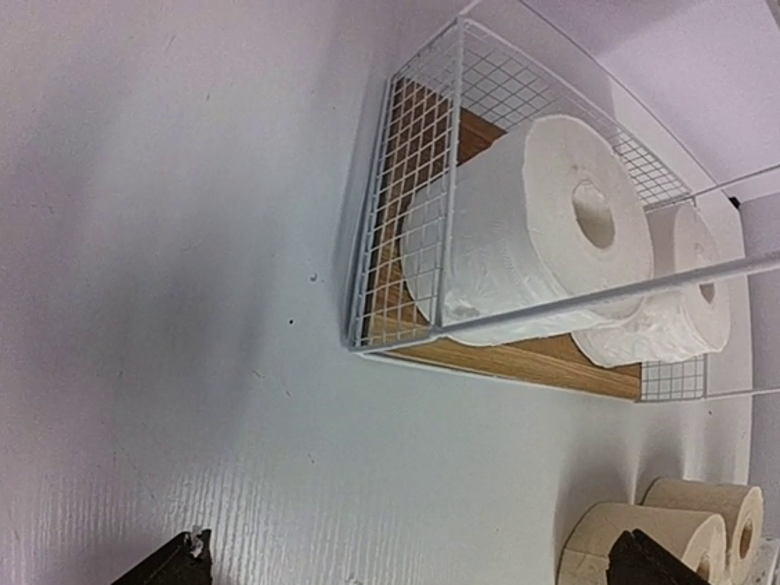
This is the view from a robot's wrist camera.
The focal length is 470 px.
Question: What lateral direction in this image must the white roll at x=549, y=221 travel to become aligned with the gripper?
Answer: left

Question: If the white roll at x=549, y=221 stays put, which way does the beige roll at x=693, y=535 go to reach it, right or left?
Answer: left

Question: Answer down or up: on screen, which way is the beige roll at x=693, y=535 from the white roll at x=549, y=221?
Answer: down

